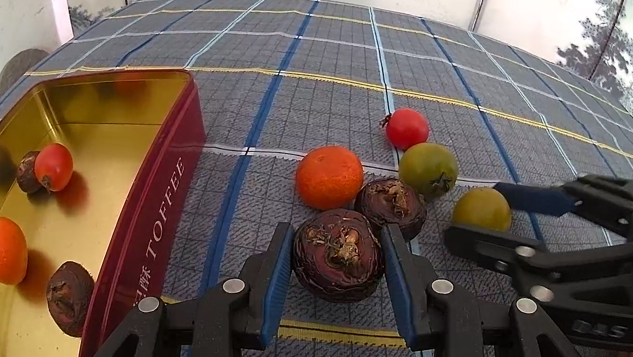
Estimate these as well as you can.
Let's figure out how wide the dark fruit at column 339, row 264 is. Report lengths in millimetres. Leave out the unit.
33
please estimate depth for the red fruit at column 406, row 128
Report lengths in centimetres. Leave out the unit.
19.8
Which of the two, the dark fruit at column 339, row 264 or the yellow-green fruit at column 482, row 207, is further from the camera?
yellow-green fruit
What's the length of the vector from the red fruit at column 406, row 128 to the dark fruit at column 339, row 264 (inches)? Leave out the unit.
4.9
